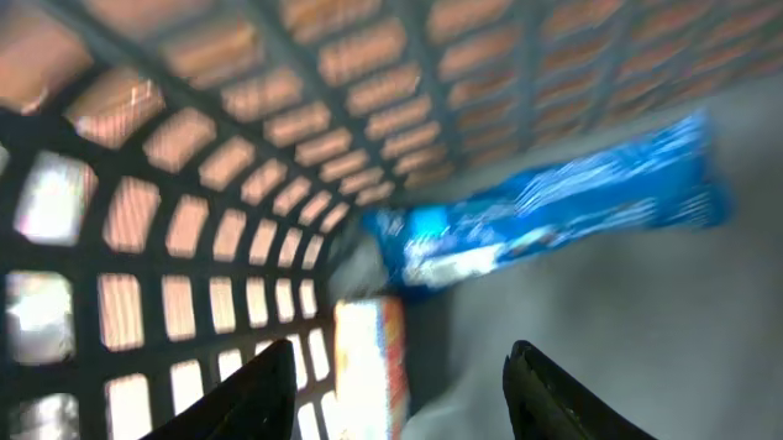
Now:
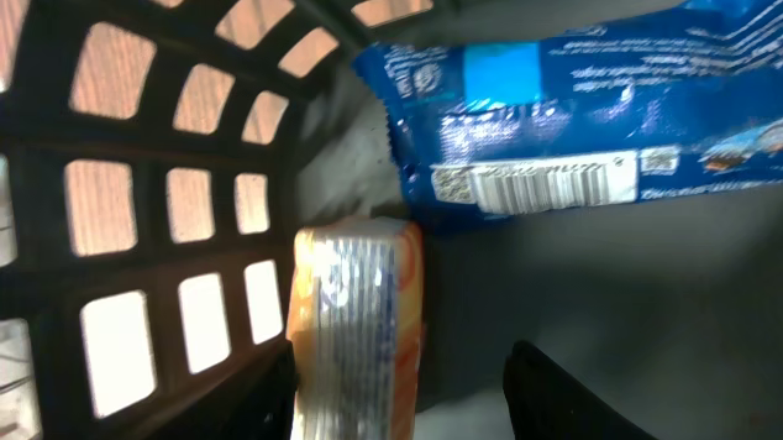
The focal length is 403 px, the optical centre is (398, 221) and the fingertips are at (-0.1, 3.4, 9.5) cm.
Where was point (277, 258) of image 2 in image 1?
[322, 326]
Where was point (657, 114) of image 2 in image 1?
[493, 232]
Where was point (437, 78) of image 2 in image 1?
[403, 223]
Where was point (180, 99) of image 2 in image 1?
[283, 245]
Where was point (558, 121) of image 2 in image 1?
[454, 240]
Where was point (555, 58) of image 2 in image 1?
[451, 211]
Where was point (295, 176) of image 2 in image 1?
[327, 279]
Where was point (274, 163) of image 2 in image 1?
[316, 273]
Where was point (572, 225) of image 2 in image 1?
[469, 289]
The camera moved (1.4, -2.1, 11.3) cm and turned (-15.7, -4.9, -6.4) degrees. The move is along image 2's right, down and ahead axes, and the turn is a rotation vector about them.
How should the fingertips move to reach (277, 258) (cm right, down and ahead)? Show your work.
Same point in image 1: (322, 326)
Lens distortion: small
Without the rotation = (322, 326) rotated by (15.7, 4.9, 6.4) degrees = (354, 206)
Disparity in x = 354 - 277 = 77 px
Pixels from centre = 354 - 398 = -44 px
Depth = (focal length * move right - pixels from centre * move ahead) / disparity = (403 * 1.4 - (-44) * 11.3) / 77 = (564.2 - (-497.2)) / 77 = 1061.4 / 77 = 13.8 cm
Right of the camera = (x - centre x) * depth / focal length = (277 - 398) * 13.8 / 403 = -4.1 cm
Down from the camera = (y - centre y) * depth / focal length = (258 - 221) * 13.8 / 403 = 1.3 cm
Offset = (right, down, depth) - fingertips = (-4.1, 1.3, 13.8) - (-0.1, 3.4, 9.5) = (-4.0, -2.1, 4.3) cm
Between the fingers? no
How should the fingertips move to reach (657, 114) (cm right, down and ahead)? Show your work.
Same point in image 1: (493, 232)
Lens distortion: small
Without the rotation = (493, 232) rotated by (15.7, 4.9, 6.4) degrees = (538, 132)
Disparity in x = 538 - 657 = -119 px
Pixels from centre = 538 - 398 = 140 px
Depth = (focal length * move right - pixels from centre * move ahead) / disparity = (403 * 1.4 - 140 * 11.3) / (-119) = (564.2 - 1582) / (-119) = -1017.8 / (-119) = 8.6 cm
Right of the camera = (x - centre x) * depth / focal length = (657 - 398) * 8.6 / 403 = 5.5 cm
Down from the camera = (y - centre y) * depth / focal length = (114 - 221) * 8.6 / 403 = -2.3 cm
Offset = (right, down, depth) - fingertips = (5.5, -2.3, 8.6) - (-0.1, 3.4, 9.5) = (5.6, -5.7, -0.9) cm
Between the fingers? no
